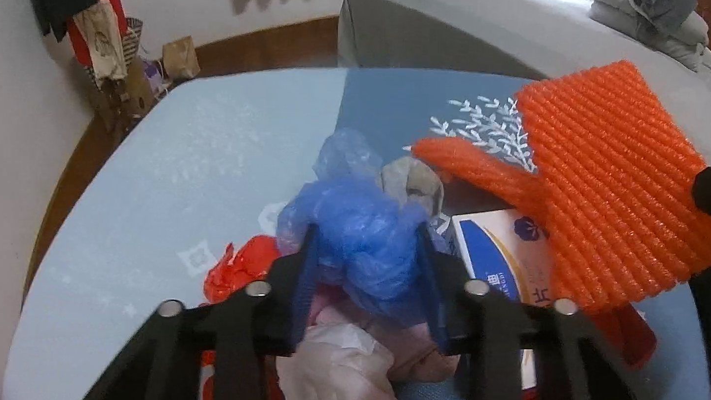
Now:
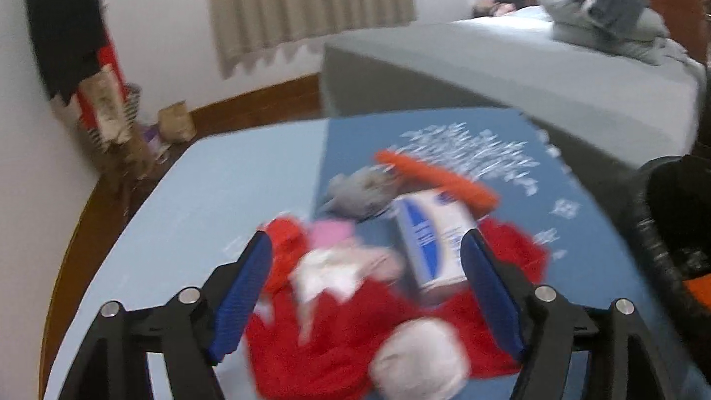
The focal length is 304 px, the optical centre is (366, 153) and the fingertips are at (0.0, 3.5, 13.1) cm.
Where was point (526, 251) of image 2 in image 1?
[628, 337]
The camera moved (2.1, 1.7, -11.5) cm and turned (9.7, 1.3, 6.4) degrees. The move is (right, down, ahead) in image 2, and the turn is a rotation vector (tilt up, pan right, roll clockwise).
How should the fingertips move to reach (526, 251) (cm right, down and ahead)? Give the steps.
In image 1: (628, 337)
Lens distortion: too large to triangulate
Depth ≈ 18.9 cm
Right of the camera ≈ 11.6 cm
Down from the camera ≈ 7.1 cm
From the fingertips = (right, down, depth) - fingertips = (11.6, 7.1, 18.9) - (0.0, 3.5, 13.1) = (11.6, 3.6, 5.8) cm
If I closed now, would that point be between the fingertips? no
